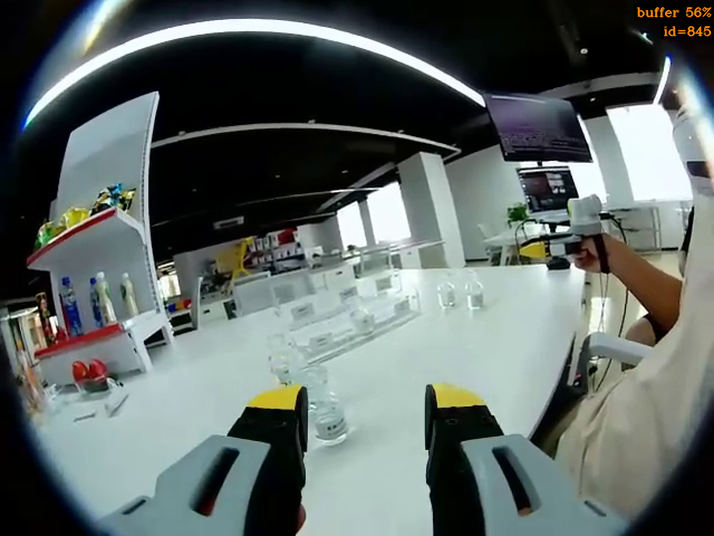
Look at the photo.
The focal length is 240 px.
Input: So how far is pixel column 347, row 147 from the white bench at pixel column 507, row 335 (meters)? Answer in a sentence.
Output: The distance separating pixel column 347, row 147 and the white bench at pixel column 507, row 335 is roughly 4.14 metres.
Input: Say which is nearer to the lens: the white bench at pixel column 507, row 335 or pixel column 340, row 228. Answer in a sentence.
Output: Weighing the white bench at pixel column 507, row 335 against pixel column 340, row 228 for camera distance, the nearer is the white bench at pixel column 507, row 335.
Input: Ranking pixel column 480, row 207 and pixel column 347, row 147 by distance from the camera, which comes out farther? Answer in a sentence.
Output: Between pixel column 480, row 207 and pixel column 347, row 147, the object deeper in the scene is pixel column 480, row 207.
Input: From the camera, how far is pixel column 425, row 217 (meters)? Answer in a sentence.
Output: Seen from the camera, pixel column 425, row 217 lies at a depth of 4.54 metres.
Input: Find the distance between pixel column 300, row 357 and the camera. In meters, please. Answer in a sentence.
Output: Pixel column 300, row 357 sits 0.29 metres from the camera.
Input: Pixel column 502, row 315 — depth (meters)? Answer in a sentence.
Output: Looking through the camera, pixel column 502, row 315 is about 0.44 metres away.
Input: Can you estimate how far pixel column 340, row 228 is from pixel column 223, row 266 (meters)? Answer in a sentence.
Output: Measured point to point, pixel column 223, row 266 and pixel column 340, row 228 are 3.74 metres apart.
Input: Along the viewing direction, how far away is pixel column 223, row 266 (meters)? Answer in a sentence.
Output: The camera sees pixel column 223, row 266 at a depth of 2.43 metres.
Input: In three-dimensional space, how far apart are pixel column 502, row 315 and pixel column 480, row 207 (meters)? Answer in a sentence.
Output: Pixel column 502, row 315 and pixel column 480, row 207 are 5.15 metres apart.
